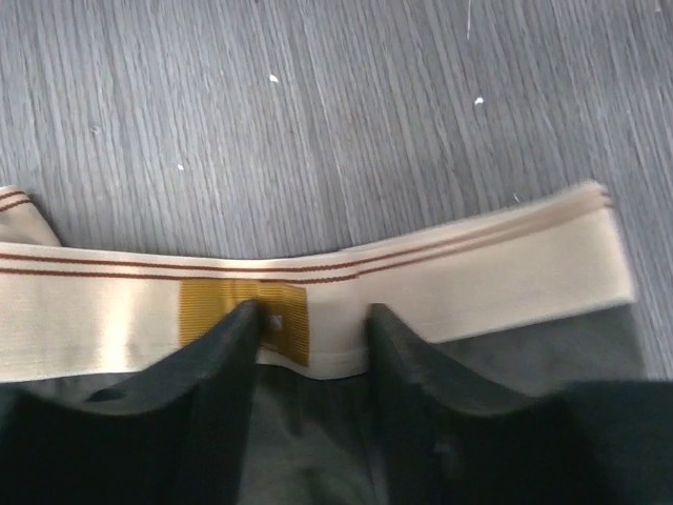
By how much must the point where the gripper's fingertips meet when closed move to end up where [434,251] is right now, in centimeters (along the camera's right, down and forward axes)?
(4.1, -2.0, 0.2)

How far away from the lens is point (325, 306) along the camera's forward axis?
147 mm

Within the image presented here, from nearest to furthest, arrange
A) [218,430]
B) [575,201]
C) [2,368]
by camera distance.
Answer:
[218,430]
[2,368]
[575,201]

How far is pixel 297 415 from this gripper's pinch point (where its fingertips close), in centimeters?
3.4

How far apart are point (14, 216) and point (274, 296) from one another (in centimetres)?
9.2

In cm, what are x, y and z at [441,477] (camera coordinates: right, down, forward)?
(1.4, 3.1, 6.2)

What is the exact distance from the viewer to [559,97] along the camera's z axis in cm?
16.3

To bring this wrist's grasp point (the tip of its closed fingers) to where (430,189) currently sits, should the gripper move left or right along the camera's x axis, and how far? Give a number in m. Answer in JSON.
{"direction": "right", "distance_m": 0.041}

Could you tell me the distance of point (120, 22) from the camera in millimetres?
162

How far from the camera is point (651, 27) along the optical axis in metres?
0.17

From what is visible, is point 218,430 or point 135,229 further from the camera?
point 135,229

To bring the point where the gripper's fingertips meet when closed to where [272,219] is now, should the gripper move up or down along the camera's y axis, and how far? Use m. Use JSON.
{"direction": "up", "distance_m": 0.031}

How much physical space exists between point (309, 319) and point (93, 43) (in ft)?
0.41

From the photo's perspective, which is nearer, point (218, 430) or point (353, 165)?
point (218, 430)

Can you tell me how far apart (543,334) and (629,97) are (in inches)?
3.54

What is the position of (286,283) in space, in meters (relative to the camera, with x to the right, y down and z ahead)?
(-0.016, 0.010, 0.149)

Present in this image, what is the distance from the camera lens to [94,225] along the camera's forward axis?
0.510 ft

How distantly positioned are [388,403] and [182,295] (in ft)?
0.27

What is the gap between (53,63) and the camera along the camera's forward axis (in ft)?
0.52

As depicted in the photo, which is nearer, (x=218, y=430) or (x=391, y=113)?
(x=218, y=430)

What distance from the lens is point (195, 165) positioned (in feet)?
0.52

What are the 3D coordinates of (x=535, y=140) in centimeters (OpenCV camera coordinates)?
(7.0, -3.9, 16.2)

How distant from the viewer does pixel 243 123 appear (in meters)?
0.16

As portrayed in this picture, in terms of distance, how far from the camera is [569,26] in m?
0.17

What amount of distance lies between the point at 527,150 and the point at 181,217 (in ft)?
0.40

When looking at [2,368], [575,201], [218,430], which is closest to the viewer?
[218,430]
